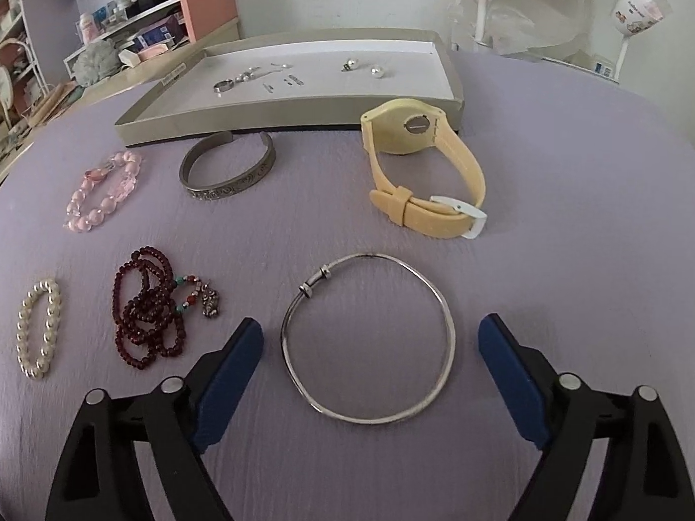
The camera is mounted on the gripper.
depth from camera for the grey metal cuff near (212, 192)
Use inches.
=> About 6.4 inches from the camera.
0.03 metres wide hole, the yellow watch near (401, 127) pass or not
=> no
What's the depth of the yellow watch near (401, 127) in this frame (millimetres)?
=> About 162 millimetres.
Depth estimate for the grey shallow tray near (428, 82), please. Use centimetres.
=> About 24.5 centimetres from the camera.
